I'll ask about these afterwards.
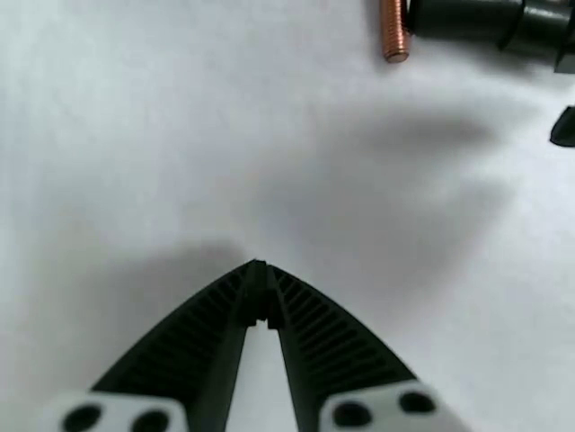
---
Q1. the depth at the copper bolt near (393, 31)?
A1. 15 centimetres.

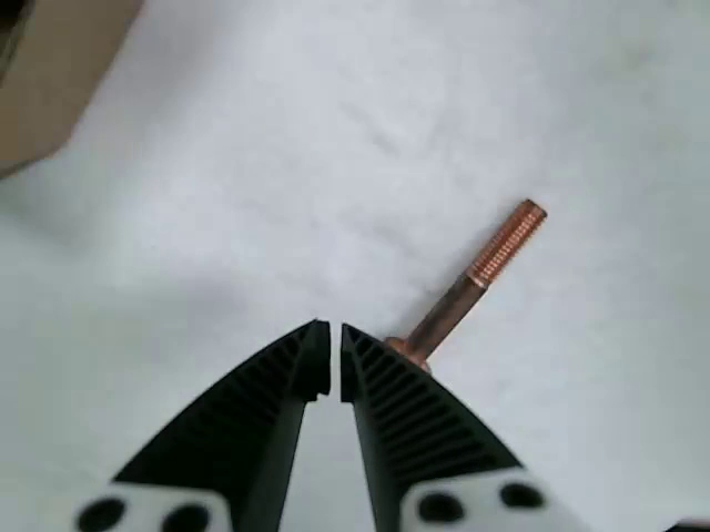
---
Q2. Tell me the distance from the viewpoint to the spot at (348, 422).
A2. 20 centimetres.

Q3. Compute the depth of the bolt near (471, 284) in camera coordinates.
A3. 17 centimetres.

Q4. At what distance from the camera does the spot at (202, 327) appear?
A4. 18 centimetres.

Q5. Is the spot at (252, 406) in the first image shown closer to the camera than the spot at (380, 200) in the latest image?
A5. Yes.

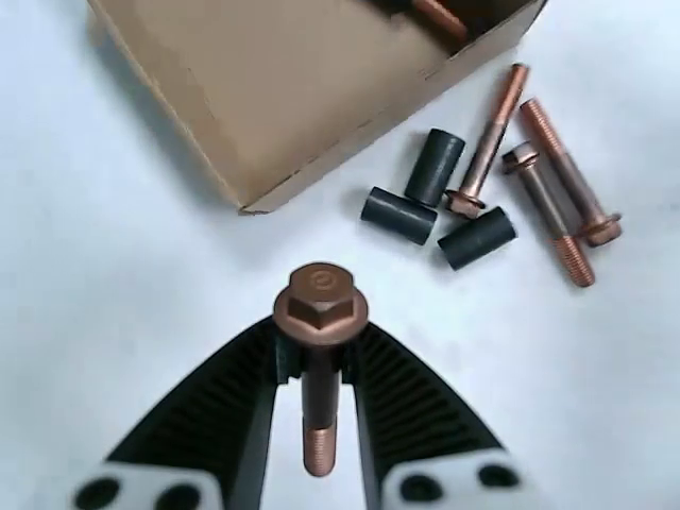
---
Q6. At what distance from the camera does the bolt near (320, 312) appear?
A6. 11 centimetres.

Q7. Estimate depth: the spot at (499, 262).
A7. 24 centimetres.

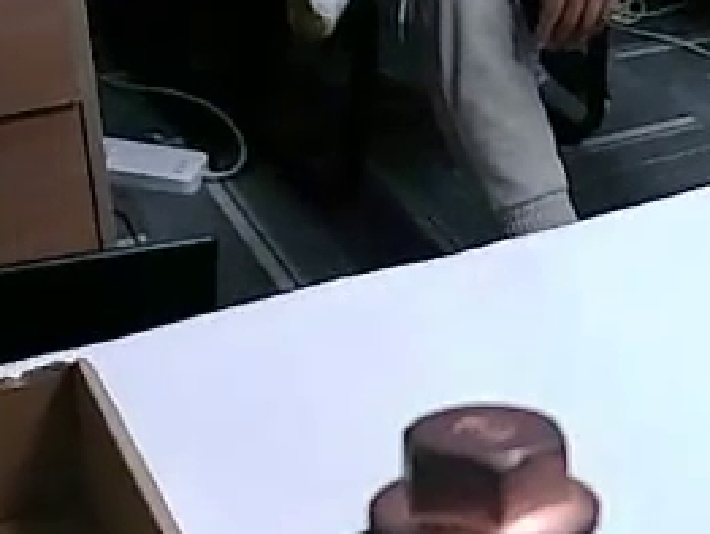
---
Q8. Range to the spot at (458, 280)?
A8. 49 centimetres.

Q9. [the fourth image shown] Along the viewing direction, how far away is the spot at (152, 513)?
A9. 32 centimetres.

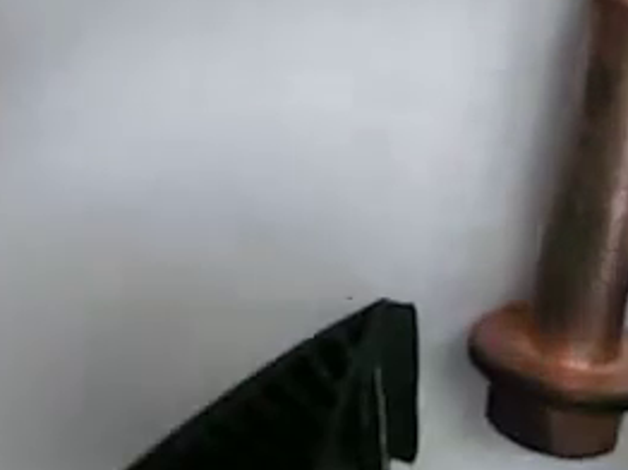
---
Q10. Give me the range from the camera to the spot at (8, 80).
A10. 13 centimetres.

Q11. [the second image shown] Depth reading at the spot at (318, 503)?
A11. 22 centimetres.

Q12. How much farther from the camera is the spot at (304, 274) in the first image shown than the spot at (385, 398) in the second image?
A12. 4 centimetres.

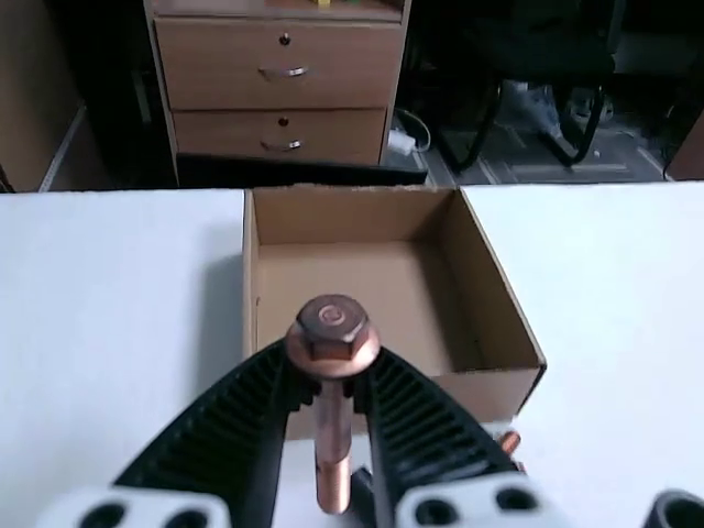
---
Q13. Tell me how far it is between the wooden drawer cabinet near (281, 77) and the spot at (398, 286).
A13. 85 centimetres.

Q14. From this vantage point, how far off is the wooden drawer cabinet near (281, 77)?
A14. 108 centimetres.

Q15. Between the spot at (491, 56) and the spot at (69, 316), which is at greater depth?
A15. The spot at (491, 56).

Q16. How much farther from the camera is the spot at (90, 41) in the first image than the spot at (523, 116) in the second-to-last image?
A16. 3 centimetres.

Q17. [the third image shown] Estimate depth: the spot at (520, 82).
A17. 23 centimetres.

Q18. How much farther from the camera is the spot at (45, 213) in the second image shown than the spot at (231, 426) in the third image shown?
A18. 8 centimetres.

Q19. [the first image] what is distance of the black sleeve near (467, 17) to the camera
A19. 15 centimetres.

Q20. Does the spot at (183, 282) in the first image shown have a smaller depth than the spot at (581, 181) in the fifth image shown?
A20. No.

